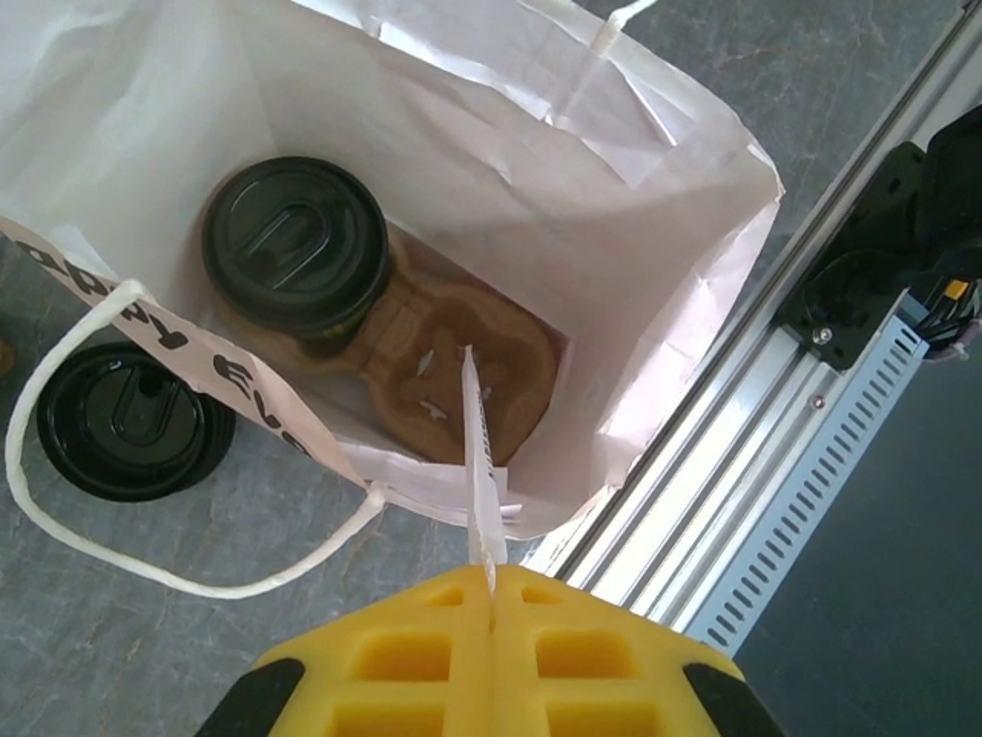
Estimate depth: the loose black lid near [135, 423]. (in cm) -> Roughly 34.0cm.
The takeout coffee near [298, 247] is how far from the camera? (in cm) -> Roughly 28.5cm.
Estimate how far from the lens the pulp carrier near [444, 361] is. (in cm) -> Roughly 39.1cm.
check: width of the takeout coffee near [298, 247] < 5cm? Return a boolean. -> False
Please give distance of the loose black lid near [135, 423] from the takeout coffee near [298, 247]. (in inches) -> Roughly 5.9in.
